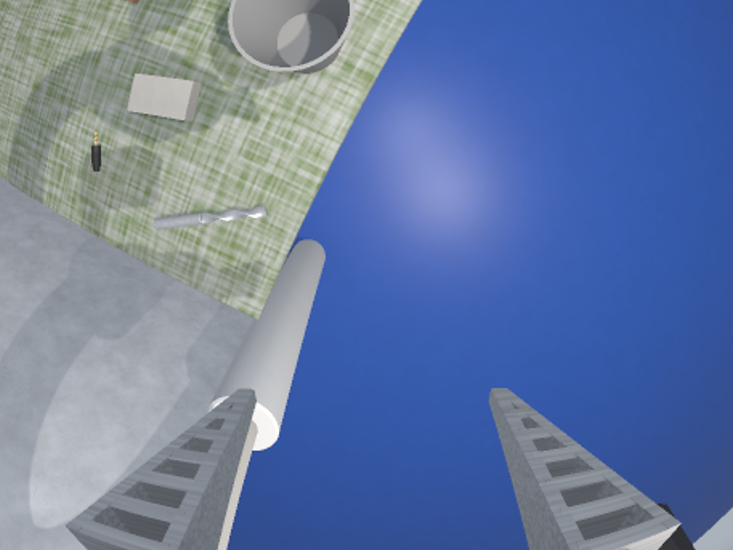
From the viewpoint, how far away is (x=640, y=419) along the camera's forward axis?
50.58 inches

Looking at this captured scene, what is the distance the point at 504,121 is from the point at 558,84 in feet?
0.65

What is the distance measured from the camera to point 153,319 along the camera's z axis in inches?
30.55

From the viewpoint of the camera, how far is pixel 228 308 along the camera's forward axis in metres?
0.98

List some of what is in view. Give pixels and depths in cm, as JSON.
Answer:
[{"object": "plug", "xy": [97, 154], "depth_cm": 30.6}, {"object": "cup", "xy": [292, 16], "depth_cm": 27.3}, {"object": "block", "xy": [164, 97], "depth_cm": 28.2}]

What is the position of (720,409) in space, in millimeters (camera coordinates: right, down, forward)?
(1892, 729, 1329)

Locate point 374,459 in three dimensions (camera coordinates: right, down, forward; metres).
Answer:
(0.027, 0.673, 1.287)

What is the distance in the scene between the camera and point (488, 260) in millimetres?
1018

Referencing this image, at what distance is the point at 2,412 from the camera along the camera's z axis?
372 mm

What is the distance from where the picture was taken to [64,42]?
266mm

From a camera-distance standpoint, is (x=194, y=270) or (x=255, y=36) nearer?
(x=255, y=36)

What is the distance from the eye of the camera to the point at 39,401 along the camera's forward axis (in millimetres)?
437

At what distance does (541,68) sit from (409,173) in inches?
18.23

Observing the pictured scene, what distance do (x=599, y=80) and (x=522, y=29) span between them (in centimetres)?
26.5

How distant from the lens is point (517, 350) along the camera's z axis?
1.13 metres

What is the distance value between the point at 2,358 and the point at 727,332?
7.694 feet

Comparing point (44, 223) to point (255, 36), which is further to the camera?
point (44, 223)

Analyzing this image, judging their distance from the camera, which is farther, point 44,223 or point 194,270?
point 44,223
